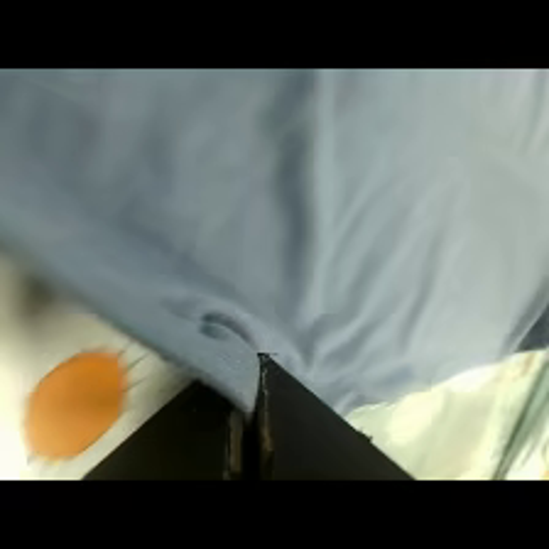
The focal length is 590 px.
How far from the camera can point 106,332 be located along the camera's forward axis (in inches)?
7.61

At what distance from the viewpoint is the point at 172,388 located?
227mm

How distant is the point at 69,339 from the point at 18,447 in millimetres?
37

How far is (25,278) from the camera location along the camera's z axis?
0.541 ft

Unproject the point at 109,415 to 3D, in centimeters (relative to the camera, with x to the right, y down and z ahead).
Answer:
(-5.1, 4.6, 20.7)

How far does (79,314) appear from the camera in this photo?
7.19 inches

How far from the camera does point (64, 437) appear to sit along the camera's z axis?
195 mm

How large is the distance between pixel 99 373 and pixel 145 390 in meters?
0.025

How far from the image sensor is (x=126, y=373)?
0.676ft

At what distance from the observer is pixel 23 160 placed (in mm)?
152

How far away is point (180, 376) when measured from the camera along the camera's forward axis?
0.747 ft

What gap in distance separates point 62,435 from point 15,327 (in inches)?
1.82

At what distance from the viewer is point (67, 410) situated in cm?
19.2

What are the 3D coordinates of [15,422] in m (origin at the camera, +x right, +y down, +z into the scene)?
(-0.073, 0.042, 0.179)

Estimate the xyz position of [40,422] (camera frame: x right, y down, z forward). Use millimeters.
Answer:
(-68, 44, 186)

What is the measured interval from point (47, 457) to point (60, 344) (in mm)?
41
